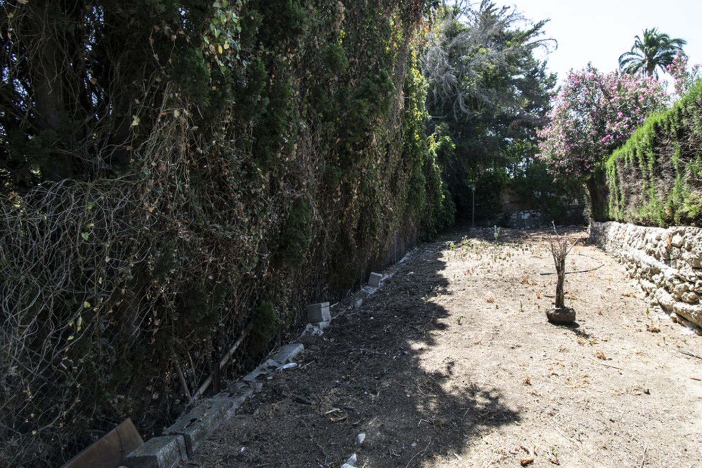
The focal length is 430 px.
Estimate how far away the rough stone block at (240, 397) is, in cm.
328.3
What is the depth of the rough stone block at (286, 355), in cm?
406.6
